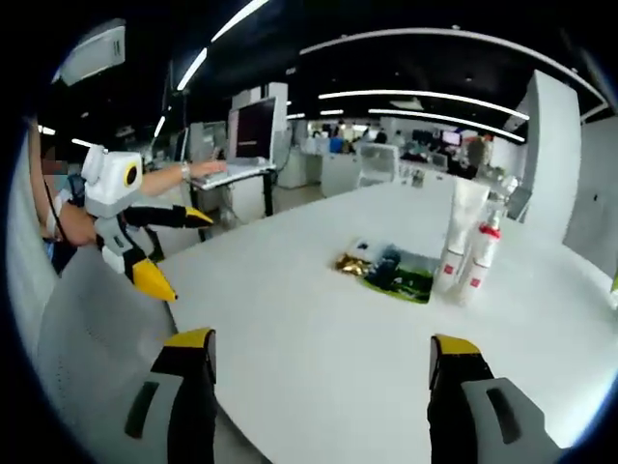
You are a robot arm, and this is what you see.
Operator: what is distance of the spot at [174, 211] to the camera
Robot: 0.22 m
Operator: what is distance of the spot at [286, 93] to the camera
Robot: 3.67 m
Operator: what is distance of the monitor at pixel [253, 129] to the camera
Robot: 0.61 m
